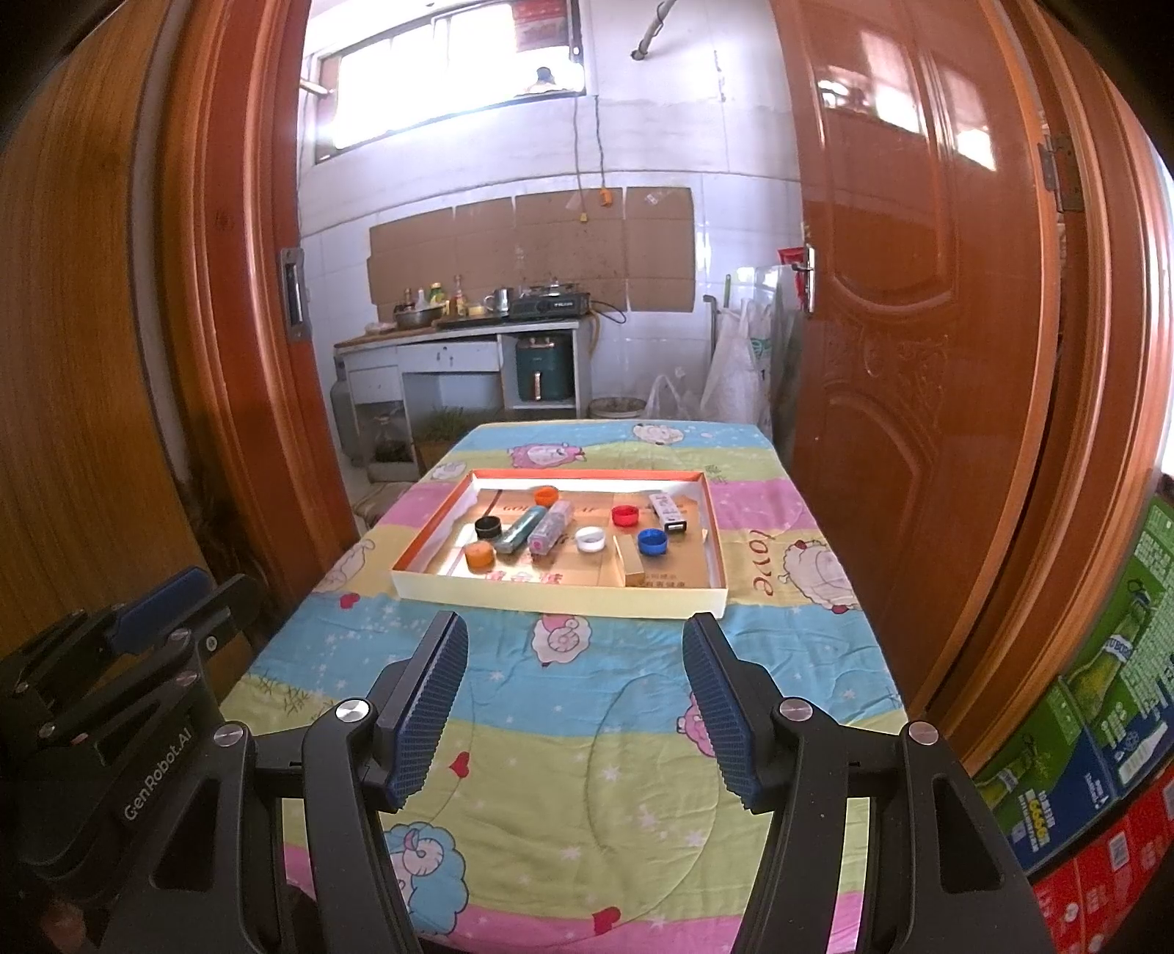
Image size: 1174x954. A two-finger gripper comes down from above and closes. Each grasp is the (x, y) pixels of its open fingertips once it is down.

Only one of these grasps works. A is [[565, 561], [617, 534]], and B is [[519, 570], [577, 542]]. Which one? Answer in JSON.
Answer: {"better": "A", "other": "finger_hits_object"}

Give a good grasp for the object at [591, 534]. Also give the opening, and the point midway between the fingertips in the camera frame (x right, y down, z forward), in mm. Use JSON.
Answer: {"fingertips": [[564, 547], [616, 545]], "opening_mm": 53, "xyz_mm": [12, 45, 463]}

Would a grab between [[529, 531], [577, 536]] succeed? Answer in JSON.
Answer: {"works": true}

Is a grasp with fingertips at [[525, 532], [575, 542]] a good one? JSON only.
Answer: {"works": true}

